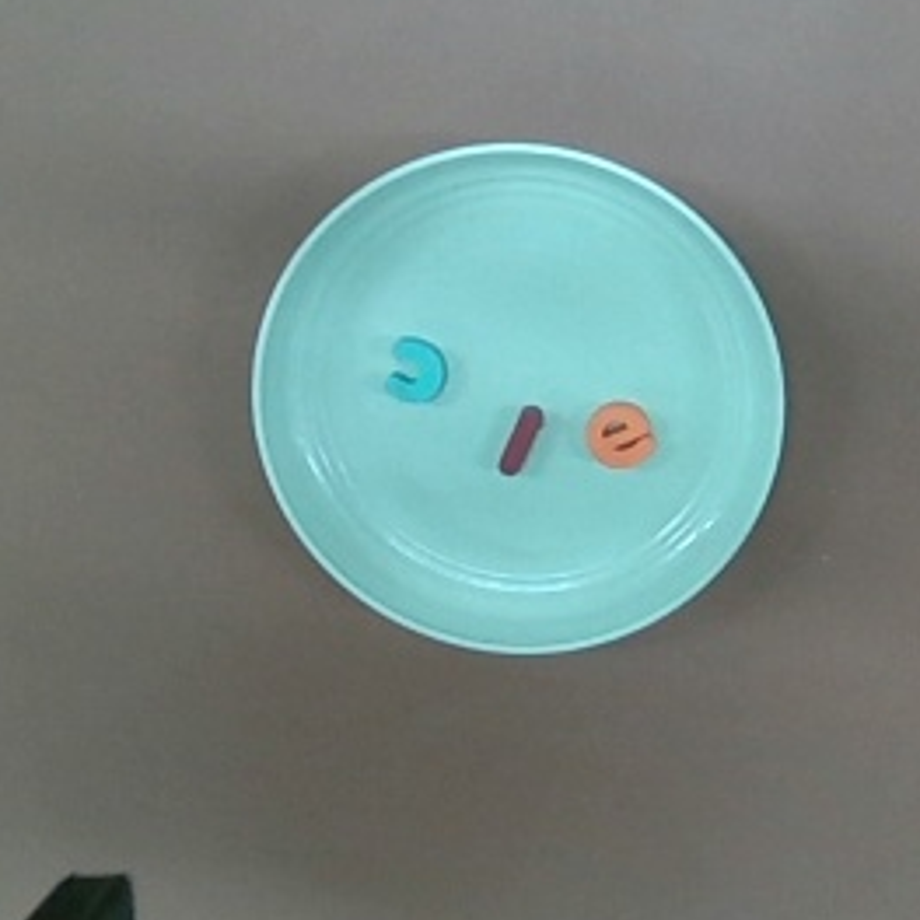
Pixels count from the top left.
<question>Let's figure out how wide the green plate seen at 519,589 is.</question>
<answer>approx. 197 mm</answer>
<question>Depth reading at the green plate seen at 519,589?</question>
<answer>approx. 537 mm</answer>
